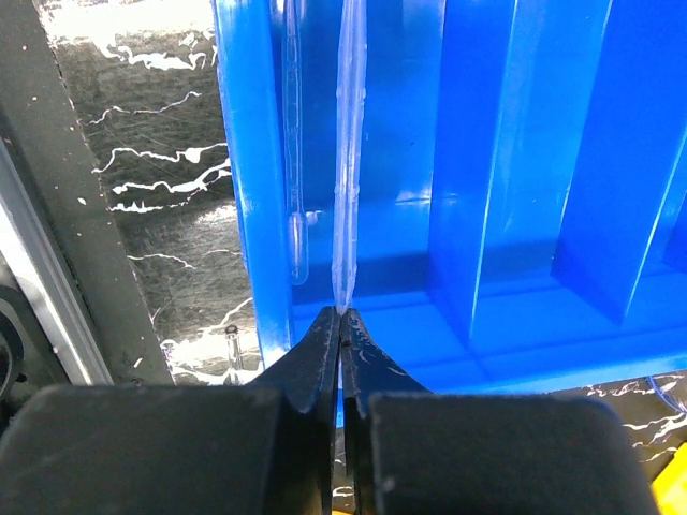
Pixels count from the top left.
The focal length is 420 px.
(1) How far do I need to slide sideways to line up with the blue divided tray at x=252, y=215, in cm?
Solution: Roughly 2.6 centimetres to the left for the blue divided tray at x=252, y=215.
